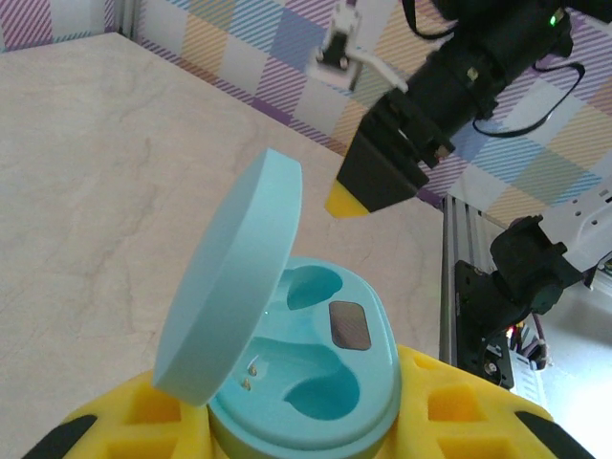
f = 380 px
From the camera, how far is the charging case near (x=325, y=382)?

74 millimeters

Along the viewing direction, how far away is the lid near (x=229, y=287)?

54 millimeters

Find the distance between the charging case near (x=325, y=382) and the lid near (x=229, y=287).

33 millimeters

